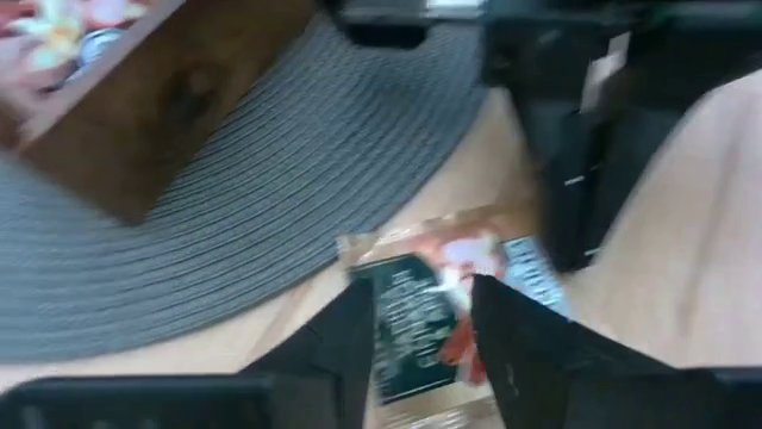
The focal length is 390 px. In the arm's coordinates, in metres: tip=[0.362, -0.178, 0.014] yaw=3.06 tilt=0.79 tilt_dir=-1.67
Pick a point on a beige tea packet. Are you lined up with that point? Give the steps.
Beige tea packet: pixel (419, 261)
Going straight down, the gripper lands at: (413, 303)
Gap right in the picture: about 0.003 m
Gap up in the picture: about 0.015 m
Picture right, in the arm's axes = (cos(yaw), sin(yaw)) = (cos(3.06), sin(3.06)) = (-0.997, 0.082)
Picture up, in the arm's axes = (-sin(yaw), cos(yaw)) = (-0.082, -0.997)
Move = gap right * picture right + gap up * picture up = 0.003 * (-0.997, 0.082) + 0.015 * (-0.082, -0.997) = (-0.004, -0.015) m
Goal = tip + move = (0.362, -0.178) + (-0.004, -0.015) = (0.358, -0.193) m
Length of the move = sqrt((-0.004)^2 + (-0.015)^2) = 0.016 m
Lined up (within 0.02 m)? 0.016 < 0.02, so yes
